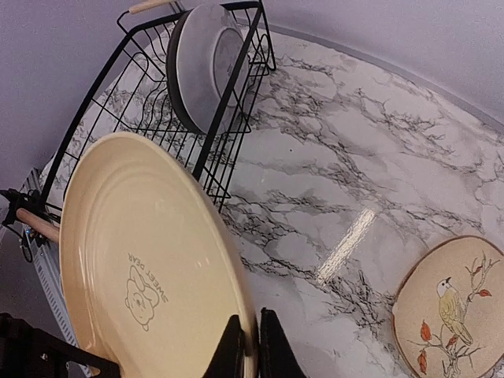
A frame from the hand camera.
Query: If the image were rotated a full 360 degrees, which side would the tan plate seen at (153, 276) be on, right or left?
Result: left
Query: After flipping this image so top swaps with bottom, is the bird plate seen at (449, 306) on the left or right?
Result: right
